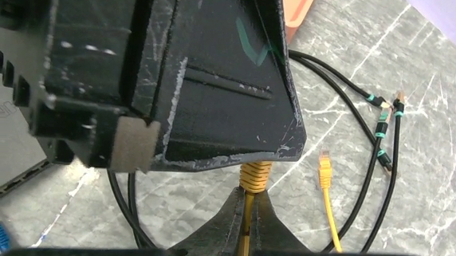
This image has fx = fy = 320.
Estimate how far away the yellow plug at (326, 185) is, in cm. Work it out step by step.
Actual size ≈ 11.3 cm
Endpoints: (322, 151), (334, 245)
Apparent size = √((334 - 322)² + (245 - 151)²) = 95 px
Depth = focal length · actual size / apparent size = 320 · 11.3 / 95 = 38.1 cm
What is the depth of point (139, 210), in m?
0.29
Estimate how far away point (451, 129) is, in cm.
51.5
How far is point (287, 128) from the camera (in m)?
0.12
